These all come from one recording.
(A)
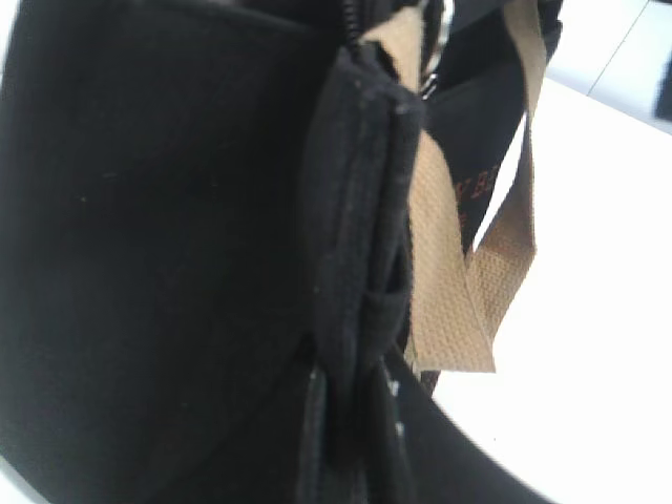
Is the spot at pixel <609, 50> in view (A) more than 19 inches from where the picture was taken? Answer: Yes
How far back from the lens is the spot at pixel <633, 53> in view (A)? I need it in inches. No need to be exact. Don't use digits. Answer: Twenty-three inches
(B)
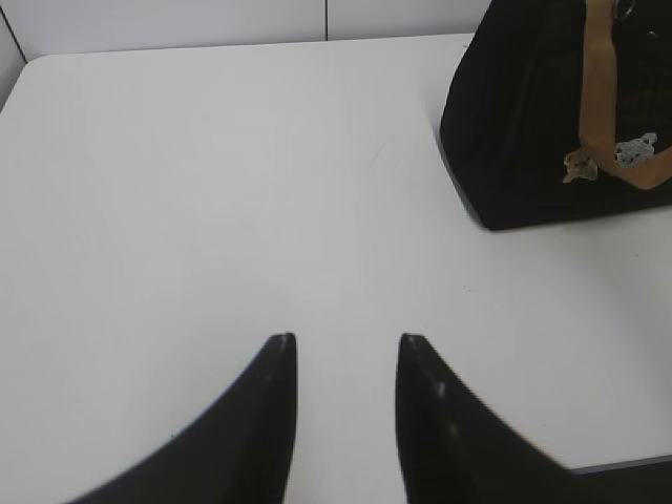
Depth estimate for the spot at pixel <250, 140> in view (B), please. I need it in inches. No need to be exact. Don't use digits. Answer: Nineteen inches
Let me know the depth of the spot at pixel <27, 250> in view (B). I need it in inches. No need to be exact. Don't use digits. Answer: Fifteen inches
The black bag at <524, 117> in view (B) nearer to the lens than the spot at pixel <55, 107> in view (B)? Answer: Yes
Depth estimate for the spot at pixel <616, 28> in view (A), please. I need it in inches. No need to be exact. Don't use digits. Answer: Twenty-three inches
